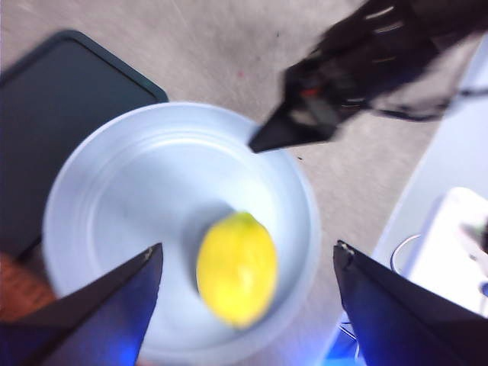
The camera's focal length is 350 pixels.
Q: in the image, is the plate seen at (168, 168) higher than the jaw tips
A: yes
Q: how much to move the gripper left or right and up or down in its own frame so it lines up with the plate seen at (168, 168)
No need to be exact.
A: left: 8 centimeters, down: 3 centimeters
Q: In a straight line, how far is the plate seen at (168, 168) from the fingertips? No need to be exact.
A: roughly 23 centimeters
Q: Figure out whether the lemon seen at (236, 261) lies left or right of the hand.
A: left
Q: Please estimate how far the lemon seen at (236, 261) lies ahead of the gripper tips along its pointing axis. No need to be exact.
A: roughly 11 centimeters
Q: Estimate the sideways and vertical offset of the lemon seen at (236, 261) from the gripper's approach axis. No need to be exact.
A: left: 1 centimeter and down: 7 centimeters
